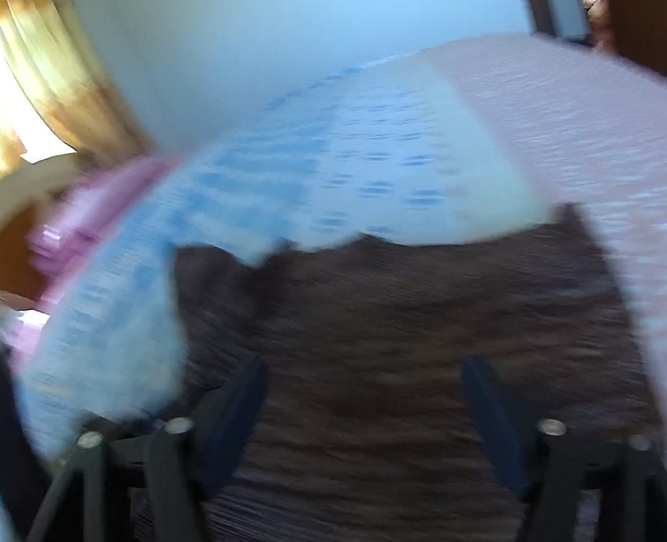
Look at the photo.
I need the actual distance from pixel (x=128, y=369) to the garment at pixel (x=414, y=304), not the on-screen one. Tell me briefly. About 324 mm apart.
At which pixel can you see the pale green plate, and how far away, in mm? This image doesn't seem to have a pale green plate in it.
